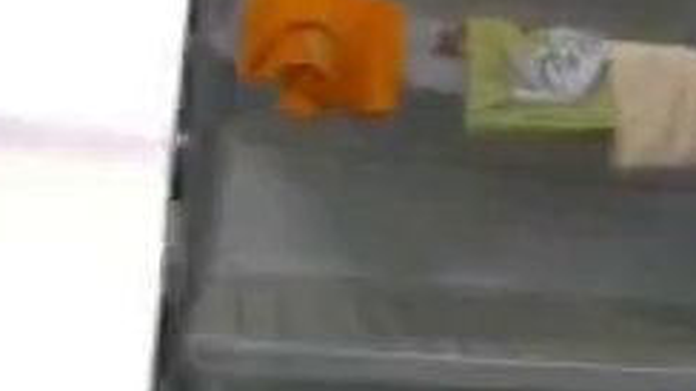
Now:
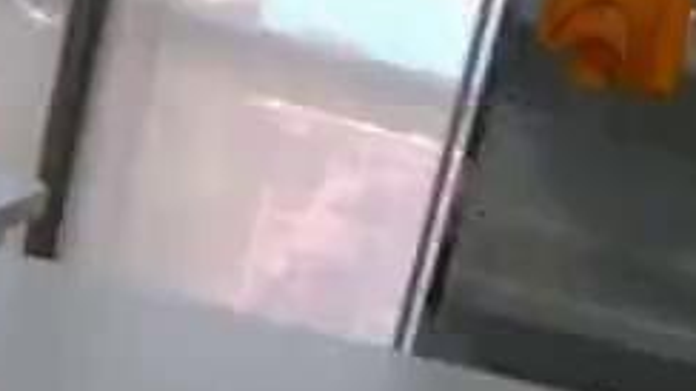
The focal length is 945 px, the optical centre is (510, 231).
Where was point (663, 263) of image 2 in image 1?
[436, 285]
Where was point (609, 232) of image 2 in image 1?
[373, 262]
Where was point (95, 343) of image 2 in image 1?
out of view
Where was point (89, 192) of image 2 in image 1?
out of view
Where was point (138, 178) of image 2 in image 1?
out of view
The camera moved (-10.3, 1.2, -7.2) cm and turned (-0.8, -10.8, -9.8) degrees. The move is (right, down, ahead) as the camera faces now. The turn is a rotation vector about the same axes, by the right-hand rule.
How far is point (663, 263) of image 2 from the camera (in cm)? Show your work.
Same point in image 1: (436, 285)
Lens distortion: small
Corrected for the turn = (436, 285) rotated by (0.8, 10.8, 9.8) degrees = (607, 274)
Parallax in x = 607 - 663 = -56 px
Pixels from centre = 607 - 510 = 97 px
Depth = (focal length · move right - pixels from centre · move ahead) / parallax = (945 · (-10.3) - 97 · (-7.2)) / (-56) = (-9733.5 - (-698.4)) / (-56) = -9035.1 / (-56) = 161.3 cm
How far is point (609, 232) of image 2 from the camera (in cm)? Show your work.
Same point in image 1: (373, 262)
Lens distortion: small
Corrected for the turn = (373, 262) rotated by (0.8, 10.8, 9.8) degrees = (549, 240)
Parallax in x = 549 - 609 = -60 px
Pixels from centre = 549 - 510 = 39 px
Depth = (focal length · move right - pixels from centre · move ahead) / parallax = (945 · (-10.3) - 39 · (-7.2)) / (-60) = (-9733.5 - (-280.8)) / (-60) = -9452.7 / (-60) = 157.5 cm
